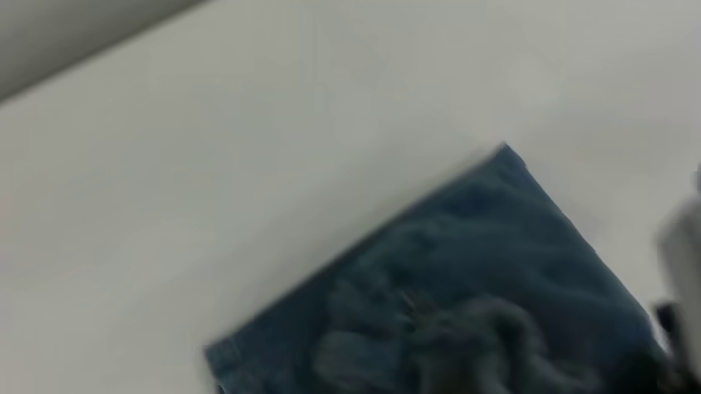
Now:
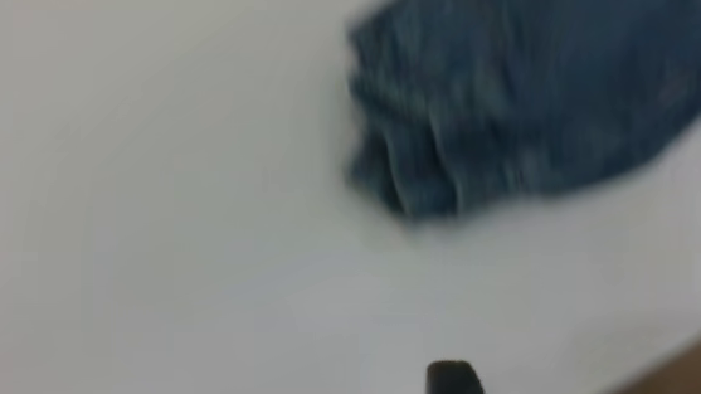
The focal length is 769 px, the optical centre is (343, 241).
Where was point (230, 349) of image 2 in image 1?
out of view
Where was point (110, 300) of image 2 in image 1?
out of view
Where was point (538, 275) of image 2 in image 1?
out of view
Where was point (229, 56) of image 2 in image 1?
[75, 377]
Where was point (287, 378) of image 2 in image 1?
out of view
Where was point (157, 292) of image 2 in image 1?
out of view
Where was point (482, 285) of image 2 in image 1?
out of view
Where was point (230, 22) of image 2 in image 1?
[78, 318]
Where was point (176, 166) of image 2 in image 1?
out of view
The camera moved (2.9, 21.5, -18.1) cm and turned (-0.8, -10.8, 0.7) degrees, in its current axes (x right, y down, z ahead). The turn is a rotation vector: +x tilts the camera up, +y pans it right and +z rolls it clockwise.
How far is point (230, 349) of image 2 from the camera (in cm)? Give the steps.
Match in image 1: out of view, so can't triangulate
Depth by eye ≈ 53.2 cm
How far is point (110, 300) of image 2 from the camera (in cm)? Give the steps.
Match in image 1: out of view, so can't triangulate
Depth by eye ≈ 54.8 cm
